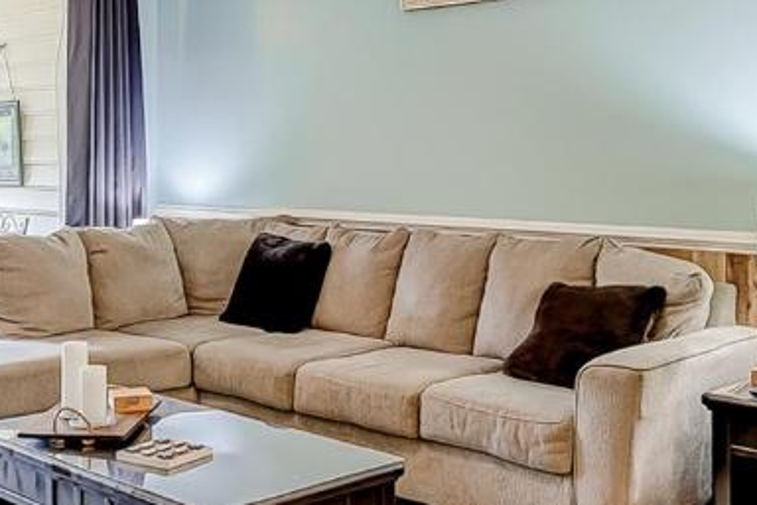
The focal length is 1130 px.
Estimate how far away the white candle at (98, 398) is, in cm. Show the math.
Edges: (91, 364), (98, 425)
Actual size ≈ 17.3 cm
Apparent size = √((98 - 91)² + (425 - 364)²) = 61 px
Depth = focal length × actual size / apparent size = 1130 × 17.3 / 61 = 320.5 cm
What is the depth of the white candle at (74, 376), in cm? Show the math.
Edges: (76, 341), (70, 409)
Actual size ≈ 19.5 cm
Apparent size = √((76 - 70)² + (409 - 341)²) = 68 px
Depth = focal length × actual size / apparent size = 1130 × 19.5 / 68 = 324.0 cm
